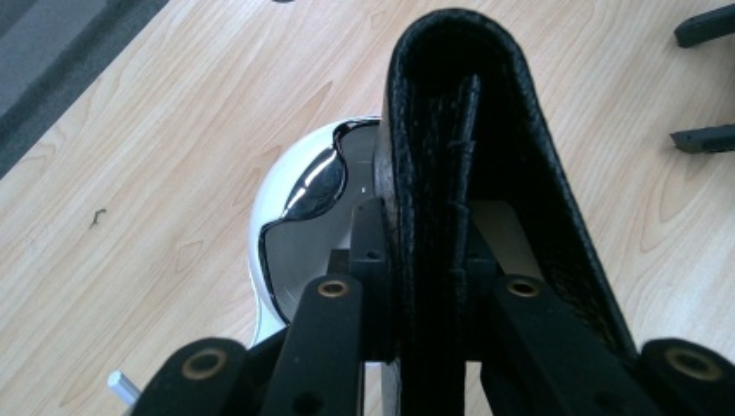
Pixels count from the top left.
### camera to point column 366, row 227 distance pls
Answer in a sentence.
By my estimate, point column 366, row 227 is 9.6 cm from the camera.

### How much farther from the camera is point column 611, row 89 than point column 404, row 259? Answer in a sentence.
The depth of point column 611, row 89 exceeds that of point column 404, row 259 by 22.1 cm.

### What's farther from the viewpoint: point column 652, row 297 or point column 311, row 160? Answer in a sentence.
Checking point column 652, row 297 against point column 311, row 160, the farther from the camera turns out to be point column 652, row 297.

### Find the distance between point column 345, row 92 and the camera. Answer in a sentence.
Along the camera's viewing axis, point column 345, row 92 is 31.9 cm out.

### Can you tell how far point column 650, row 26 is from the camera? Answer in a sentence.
Relative to the camera, point column 650, row 26 sits at a depth of 31.0 cm.

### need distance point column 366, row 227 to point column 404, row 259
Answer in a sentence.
As the crow flies, point column 366, row 227 to point column 404, row 259 is 1.9 cm.

